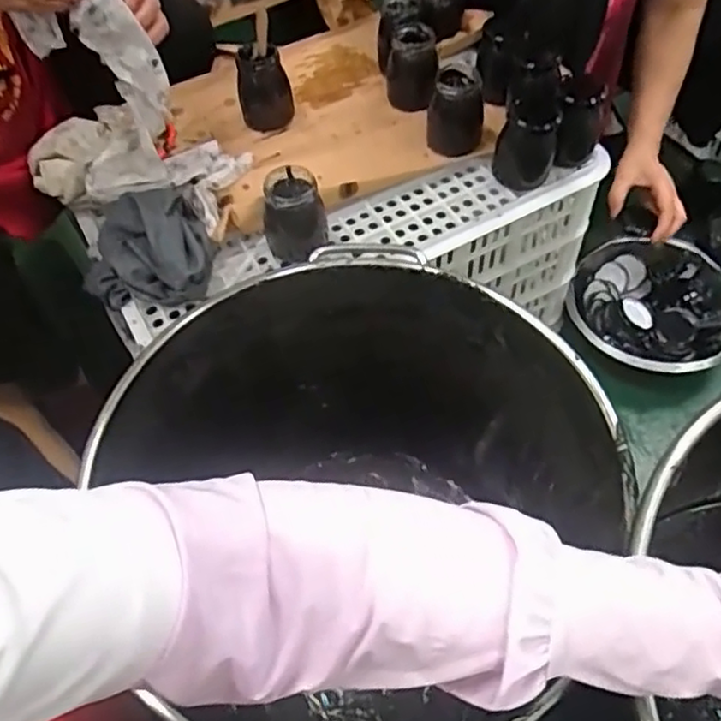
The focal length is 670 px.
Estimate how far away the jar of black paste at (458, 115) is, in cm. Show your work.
Endpoints: (457, 62), (454, 157)
Physical size ≈ 11.6 cm
Size in the image = √((457 - 454)² + (157 - 62)²) = 95 px
Depth = focal length · physical size / size in the image = 670 · 11.6 / 95 = 81.8 cm
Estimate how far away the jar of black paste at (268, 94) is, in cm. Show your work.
Endpoints: (251, 44), (267, 132)
Physical size ≈ 11.3 cm
Size in the image = √((267 - 251)² + (132 - 44)²) = 89 px
Depth = focal length · physical size / size in the image = 670 · 11.3 / 89 = 85.1 cm
